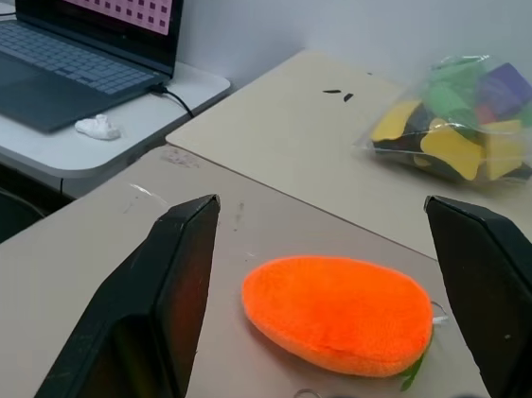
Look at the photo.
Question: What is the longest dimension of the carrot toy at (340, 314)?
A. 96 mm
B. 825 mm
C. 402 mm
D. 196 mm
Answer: A. 96 mm

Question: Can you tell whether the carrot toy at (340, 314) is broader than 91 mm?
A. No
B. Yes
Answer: A. No

